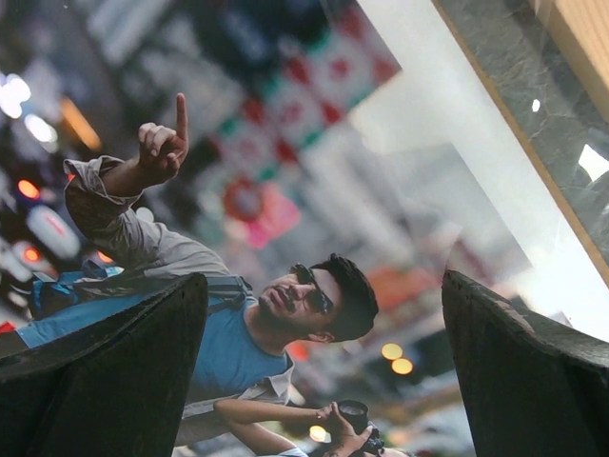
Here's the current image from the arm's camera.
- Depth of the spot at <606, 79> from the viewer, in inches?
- 4.5 inches
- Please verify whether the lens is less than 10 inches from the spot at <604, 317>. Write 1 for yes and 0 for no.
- 1
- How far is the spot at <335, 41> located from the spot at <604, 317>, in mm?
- 134 millimeters
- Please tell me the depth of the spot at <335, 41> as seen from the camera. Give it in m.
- 0.127 meters
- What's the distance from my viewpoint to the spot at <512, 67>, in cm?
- 11.9 centimeters
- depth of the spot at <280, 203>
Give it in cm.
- 15.5 centimeters
